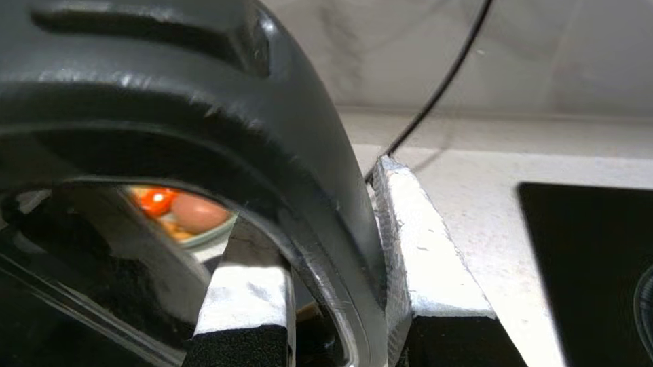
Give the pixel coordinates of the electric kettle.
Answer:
(80, 87)

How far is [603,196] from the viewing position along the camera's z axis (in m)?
0.503

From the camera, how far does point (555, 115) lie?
496 millimetres

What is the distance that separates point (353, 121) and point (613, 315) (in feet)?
1.006

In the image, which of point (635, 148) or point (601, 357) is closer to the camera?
point (601, 357)

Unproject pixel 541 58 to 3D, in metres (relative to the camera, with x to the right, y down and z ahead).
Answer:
(0.208, -0.122, 0.450)

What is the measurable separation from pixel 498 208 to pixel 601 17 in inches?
7.91

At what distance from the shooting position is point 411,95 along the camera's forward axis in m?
0.479

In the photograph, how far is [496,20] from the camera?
0.426 meters

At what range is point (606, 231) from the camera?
46.6cm

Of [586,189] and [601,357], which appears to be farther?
[586,189]

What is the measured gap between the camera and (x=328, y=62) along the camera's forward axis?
45.6 centimetres

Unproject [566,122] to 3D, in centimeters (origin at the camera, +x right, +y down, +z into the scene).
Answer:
(26.0, -6.6, 50.2)

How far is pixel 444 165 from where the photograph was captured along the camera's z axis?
1.725 ft

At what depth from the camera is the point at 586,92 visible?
0.474m

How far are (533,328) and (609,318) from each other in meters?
0.067

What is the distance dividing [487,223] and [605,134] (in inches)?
6.70
